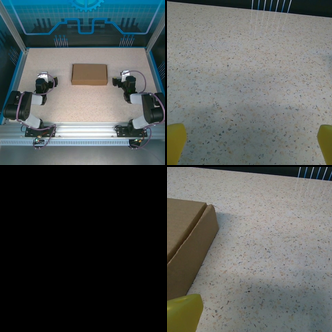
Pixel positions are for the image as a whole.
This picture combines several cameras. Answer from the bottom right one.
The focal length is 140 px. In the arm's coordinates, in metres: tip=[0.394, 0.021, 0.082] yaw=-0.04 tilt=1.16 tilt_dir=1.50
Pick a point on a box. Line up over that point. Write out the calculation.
Box: pixel (180, 242)
Going straight down, the gripper lands at: (264, 323)
Error right in the picture ≈ -0.096 m
Error up in the picture ≈ 0.068 m
Picture right, in the arm's axes = (cos(yaw), sin(yaw)) = (cos(-0.04), sin(-0.04)) = (0.999, -0.040)
Picture up, in the arm's axes = (-sin(yaw), cos(yaw)) = (0.040, 0.999)
Move = error right × picture right + error up × picture up = -0.096 × (0.999, -0.040) + 0.068 × (0.040, 0.999) = (-0.093, 0.072) m
Target = tip + move = (0.394, 0.021) + (-0.093, 0.072) = (0.301, 0.093) m
Distance to move = √((-0.093)² + 0.072²) = 0.118 m
Lined up already (within 0.02 m)? 0.118 ≥ 0.02, so no
